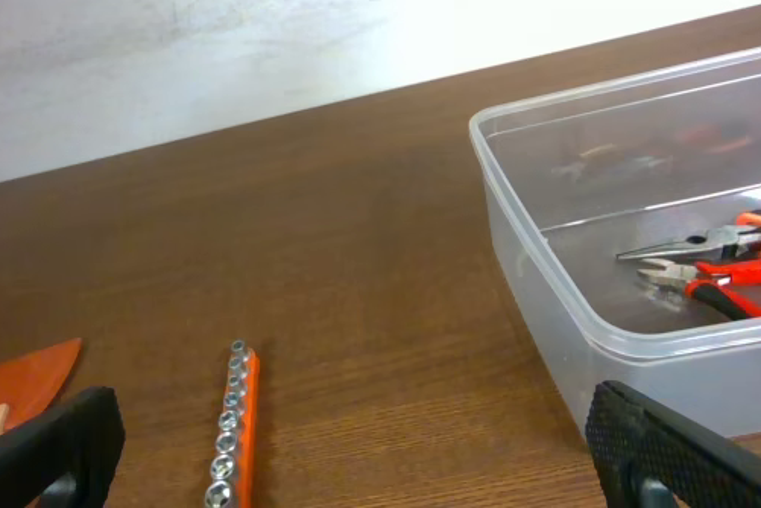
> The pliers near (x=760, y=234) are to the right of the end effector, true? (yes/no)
yes
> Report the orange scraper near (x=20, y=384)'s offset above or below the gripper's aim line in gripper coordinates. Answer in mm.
166 millimeters down
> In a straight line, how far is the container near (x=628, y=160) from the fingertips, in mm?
about 299 millimeters
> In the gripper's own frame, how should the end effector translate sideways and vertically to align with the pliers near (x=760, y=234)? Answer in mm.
238 millimeters right, 54 millimeters down
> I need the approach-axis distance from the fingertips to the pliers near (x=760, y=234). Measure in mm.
about 189 millimeters
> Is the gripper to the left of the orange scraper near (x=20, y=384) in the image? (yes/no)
no
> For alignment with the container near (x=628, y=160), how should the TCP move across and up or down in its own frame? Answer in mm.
177 millimeters right, 25 millimeters down
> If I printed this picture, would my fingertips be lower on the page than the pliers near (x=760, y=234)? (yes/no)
yes
